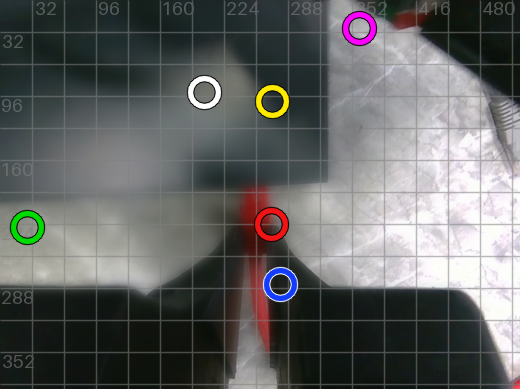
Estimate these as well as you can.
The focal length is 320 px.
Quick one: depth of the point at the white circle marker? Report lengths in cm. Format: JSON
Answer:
{"estimate_cm": 11.6}
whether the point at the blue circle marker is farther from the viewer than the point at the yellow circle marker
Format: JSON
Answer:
{"estimate": false}
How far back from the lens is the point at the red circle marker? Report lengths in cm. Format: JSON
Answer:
{"estimate_cm": 14.9}
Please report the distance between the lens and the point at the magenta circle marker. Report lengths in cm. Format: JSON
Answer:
{"estimate_cm": 14.3}
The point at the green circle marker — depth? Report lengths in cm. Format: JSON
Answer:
{"estimate_cm": 13.6}
